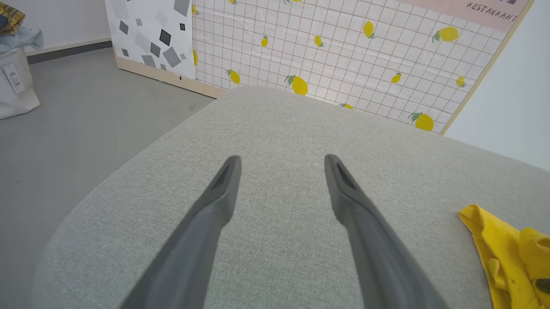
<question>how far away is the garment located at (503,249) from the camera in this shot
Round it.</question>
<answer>~0.20 meters</answer>
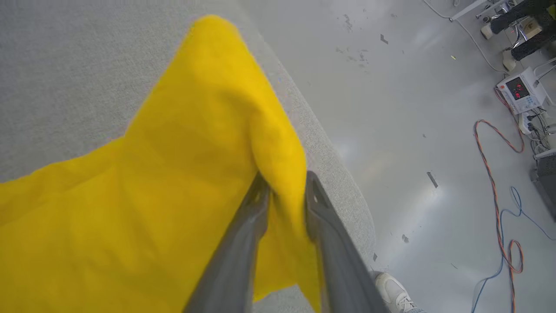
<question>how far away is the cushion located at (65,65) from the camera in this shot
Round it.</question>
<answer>~0.16 meters</answer>
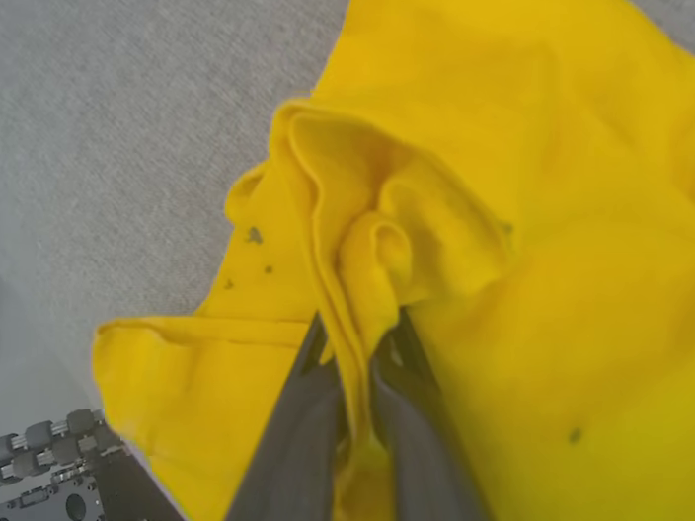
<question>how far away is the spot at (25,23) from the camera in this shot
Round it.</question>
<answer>~0.17 meters</answer>
